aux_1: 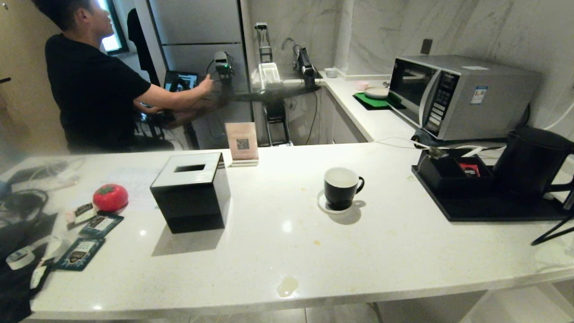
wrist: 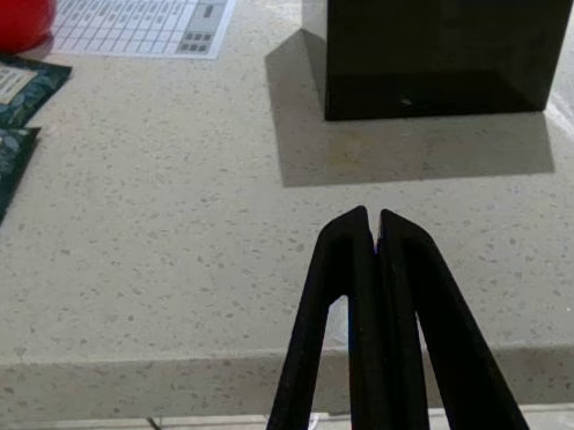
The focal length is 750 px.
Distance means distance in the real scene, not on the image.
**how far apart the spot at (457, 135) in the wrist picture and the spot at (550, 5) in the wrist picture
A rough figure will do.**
That's roughly 9 centimeters.

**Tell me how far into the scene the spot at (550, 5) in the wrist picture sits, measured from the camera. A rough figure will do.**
Looks like 42 centimeters.

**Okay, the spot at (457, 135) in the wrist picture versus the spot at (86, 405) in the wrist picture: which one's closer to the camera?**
The spot at (86, 405) in the wrist picture is nearer the lens.

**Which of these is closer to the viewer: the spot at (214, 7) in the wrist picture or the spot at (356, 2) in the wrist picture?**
The spot at (356, 2) in the wrist picture, I think.

